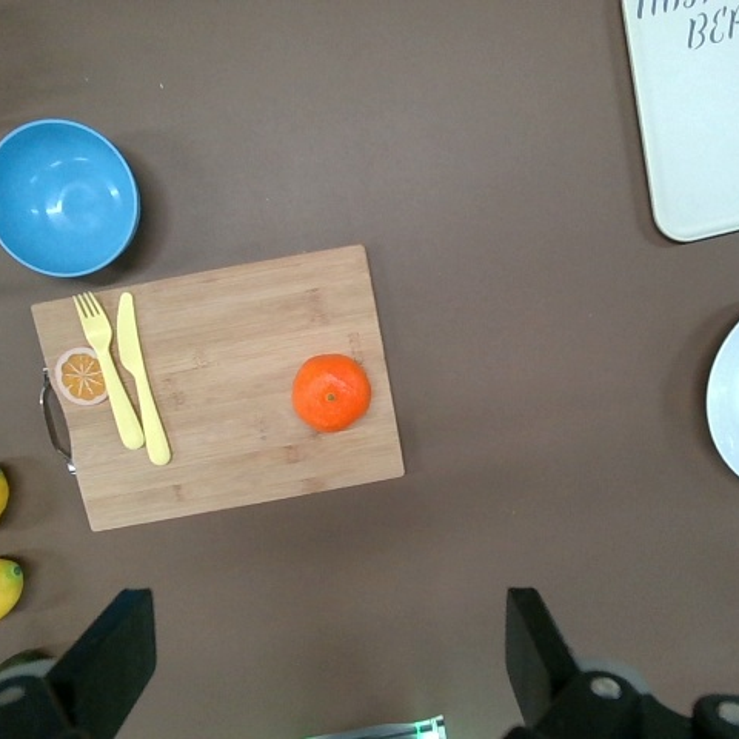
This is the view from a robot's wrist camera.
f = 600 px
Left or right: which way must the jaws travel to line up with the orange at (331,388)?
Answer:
From what I can see, left.
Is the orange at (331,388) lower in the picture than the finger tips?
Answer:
No.
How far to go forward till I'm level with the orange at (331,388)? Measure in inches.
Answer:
14.9 in more.
